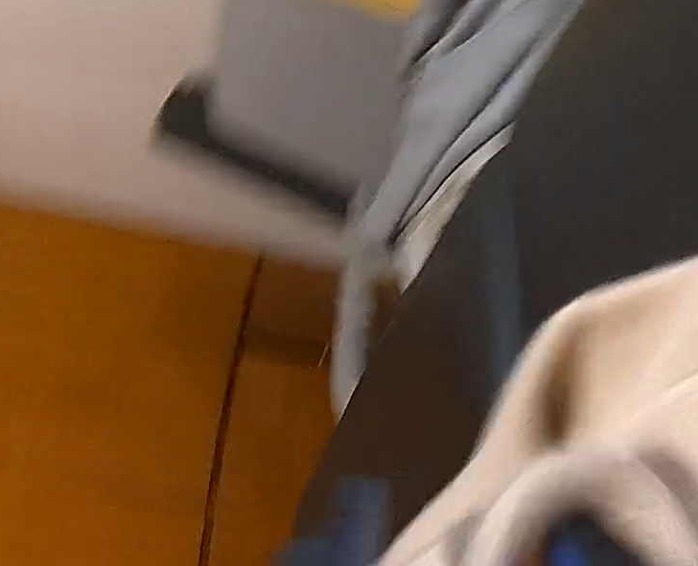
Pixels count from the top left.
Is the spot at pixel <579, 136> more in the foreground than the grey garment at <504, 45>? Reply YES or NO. YES
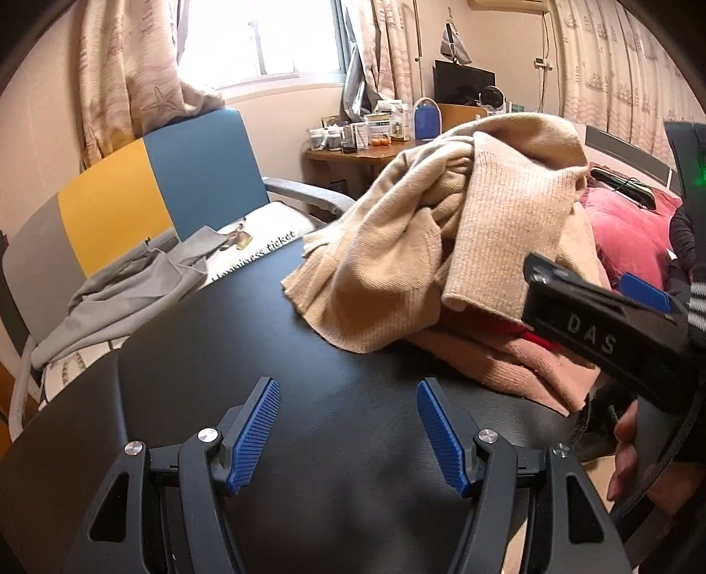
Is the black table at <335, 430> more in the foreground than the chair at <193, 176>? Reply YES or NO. YES
